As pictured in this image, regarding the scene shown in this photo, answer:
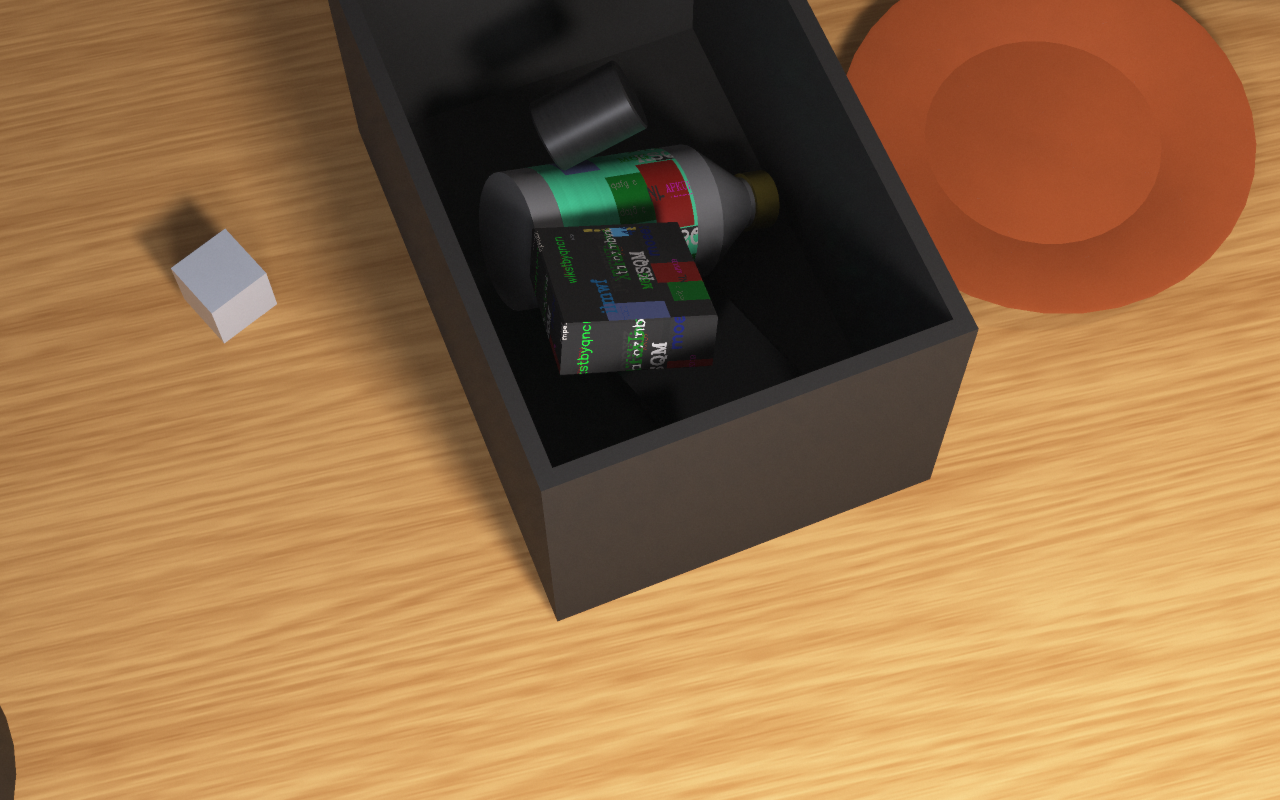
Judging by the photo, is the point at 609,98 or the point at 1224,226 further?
the point at 1224,226

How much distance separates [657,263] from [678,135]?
0.19 meters

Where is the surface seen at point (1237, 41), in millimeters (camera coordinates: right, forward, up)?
(330, 1158, 198)

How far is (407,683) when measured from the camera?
1009mm

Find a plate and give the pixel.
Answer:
[1060,143]

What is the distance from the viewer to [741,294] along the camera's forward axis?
109.1 centimetres

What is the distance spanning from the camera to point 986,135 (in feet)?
3.71

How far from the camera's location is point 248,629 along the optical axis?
102.0cm

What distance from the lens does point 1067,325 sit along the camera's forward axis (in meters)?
1.09

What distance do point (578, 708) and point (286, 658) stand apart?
0.14 meters

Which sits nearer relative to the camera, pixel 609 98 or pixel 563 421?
pixel 609 98

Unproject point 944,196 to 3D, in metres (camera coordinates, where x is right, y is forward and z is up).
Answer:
(0.161, 1.113, 0.108)

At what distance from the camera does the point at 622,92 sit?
3.232 feet

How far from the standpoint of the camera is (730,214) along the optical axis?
3.426 ft

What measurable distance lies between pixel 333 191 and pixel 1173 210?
0.45m

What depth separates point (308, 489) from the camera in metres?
1.05

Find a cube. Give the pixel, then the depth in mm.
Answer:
(224, 285), 1059 mm

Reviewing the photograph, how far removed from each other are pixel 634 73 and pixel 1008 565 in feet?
1.11
